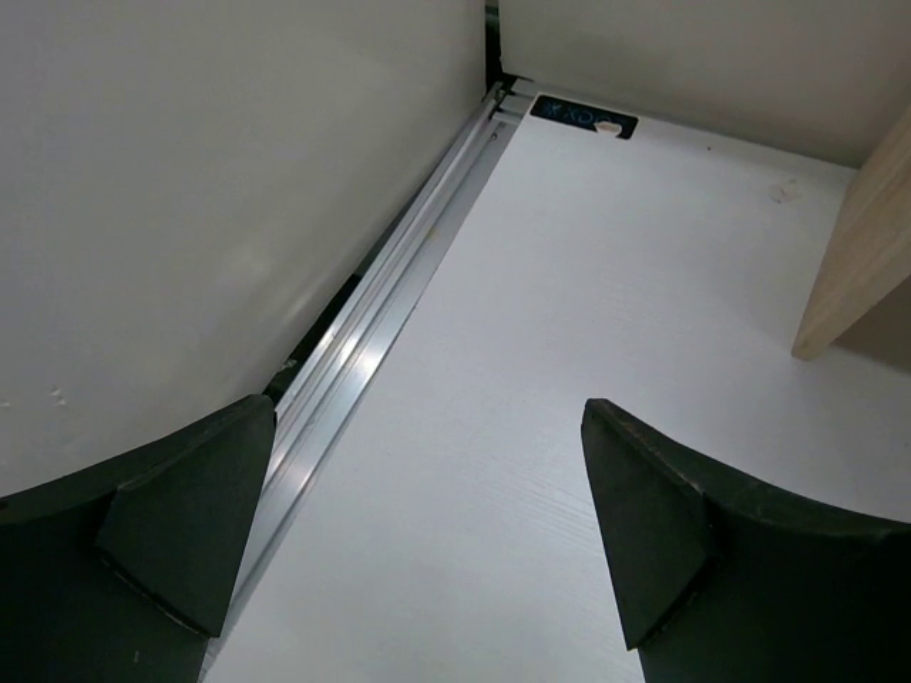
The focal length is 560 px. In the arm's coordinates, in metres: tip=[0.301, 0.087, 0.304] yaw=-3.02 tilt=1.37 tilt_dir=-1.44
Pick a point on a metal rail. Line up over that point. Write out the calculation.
Metal rail: at (386, 313)
Where the gripper would land: (469, 557)
Error right in the image ≈ -0.073 m
Error up in the image ≈ 0.214 m
Image right, in the arm's axes = (cos(yaw), sin(yaw)) = (cos(-3.02), sin(-3.02)) = (-0.993, -0.121)
Image up, in the arm's axes = (-sin(yaw), cos(yaw)) = (0.121, -0.993)
Move = error right * image right + error up * image up = -0.073 * (-0.993, -0.121) + 0.214 * (0.121, -0.993) = (0.098, -0.204) m
Goal = tip + move = (0.301, 0.087) + (0.098, -0.204) = (0.399, -0.117) m
Distance to move = sqrt(0.098^2 + (-0.204)^2) = 0.226 m
Already lined up (within 0.02 m)? 0.226 >= 0.02, so no
